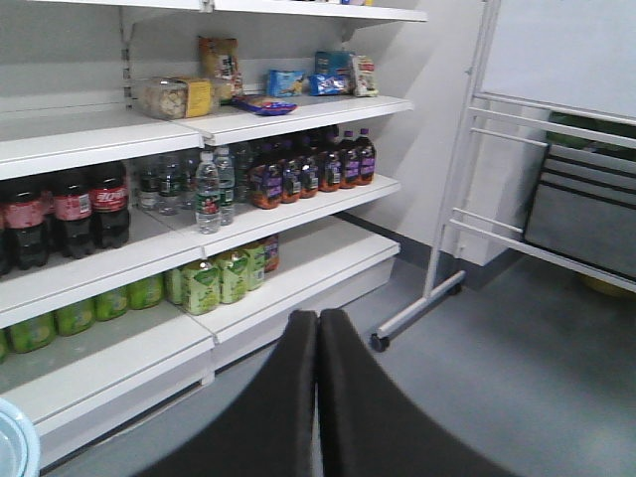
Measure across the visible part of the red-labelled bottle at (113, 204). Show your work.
Physical span ≈ 8.0 cm
Opposite edges: (92, 205), (127, 204)
Span in the image = √((127 − 92)² + (205 − 204)²) = 35 px
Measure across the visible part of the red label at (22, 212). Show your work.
Physical span ≈ 5.7 cm
Opposite edges: (21, 202), (25, 228)
Span in the image = √((25 − 21)² + (228 − 202)²) = 26 px
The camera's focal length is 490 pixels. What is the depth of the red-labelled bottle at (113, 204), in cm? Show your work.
Distance = focal length × physical span / span in the image = 490 × 8.0 / 35 = 112.0 cm
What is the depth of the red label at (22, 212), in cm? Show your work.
Distance = focal length × physical span / span in the image = 490 × 5.7 / 26 = 107.4 cm
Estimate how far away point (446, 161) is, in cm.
192.2
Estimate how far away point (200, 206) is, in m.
1.308
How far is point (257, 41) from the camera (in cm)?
160.5
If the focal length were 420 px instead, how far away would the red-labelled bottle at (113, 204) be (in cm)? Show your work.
Distance = focal length × physical span / span in the image = 420 × 8.0 / 35 = 96.0 cm
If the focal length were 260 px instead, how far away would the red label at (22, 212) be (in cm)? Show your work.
Distance = focal length × physical span / span in the image = 260 × 5.7 / 26 = 57.0 cm
